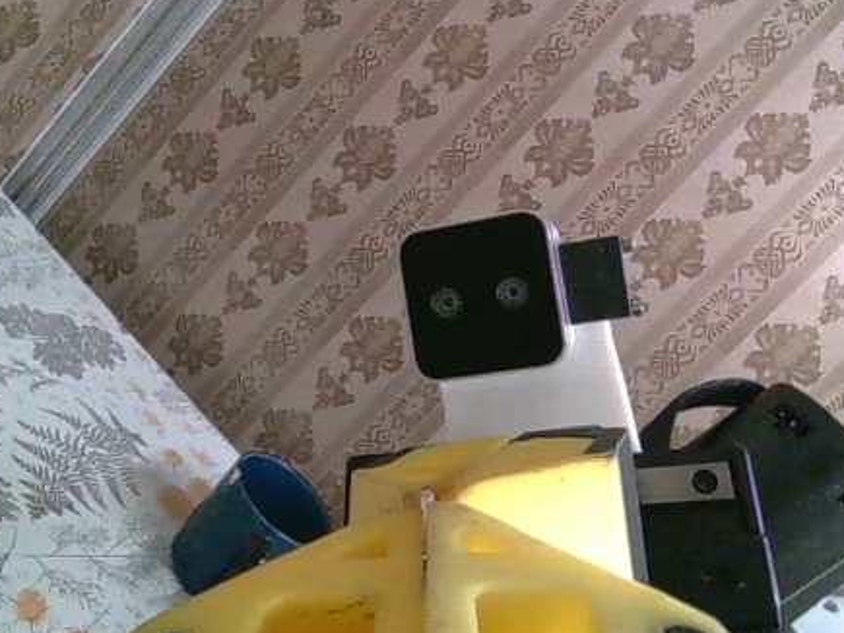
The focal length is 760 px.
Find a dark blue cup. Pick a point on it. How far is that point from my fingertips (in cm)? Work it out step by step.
Where the fingertips would meet: pixel (426, 545), depth ≈ 9.4 cm
Dark blue cup: pixel (274, 499), depth ≈ 58.9 cm
Forward = object depth − fingertip depth = 58.9 − 9.4 = 49.5 cm
Right of the fingertips ≈ -10.9 cm
Down from the fingertips ≈ 14.6 cm
Distance = √(forward² + right² + down²) = √(49.5² + (-10.9)² + 14.6²) = 52.7 cm
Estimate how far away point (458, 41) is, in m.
0.75
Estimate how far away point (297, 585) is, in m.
0.07
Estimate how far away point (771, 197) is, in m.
0.69
